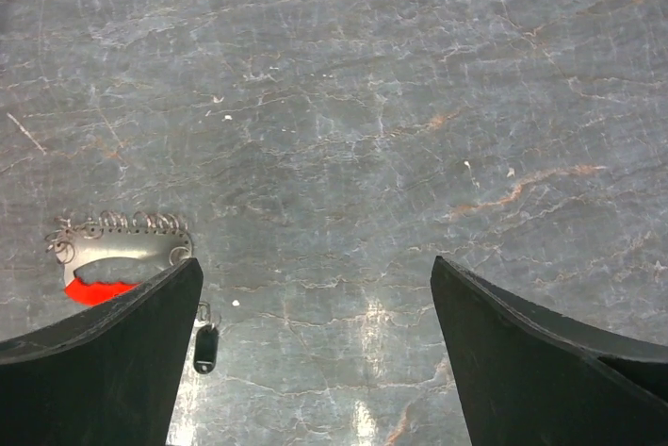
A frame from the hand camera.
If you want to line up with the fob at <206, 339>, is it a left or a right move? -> I'd say left.
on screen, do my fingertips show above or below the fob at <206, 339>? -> The fingertips appear above the fob at <206, 339> in the camera image.
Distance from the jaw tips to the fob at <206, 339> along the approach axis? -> It's 0.091 metres.
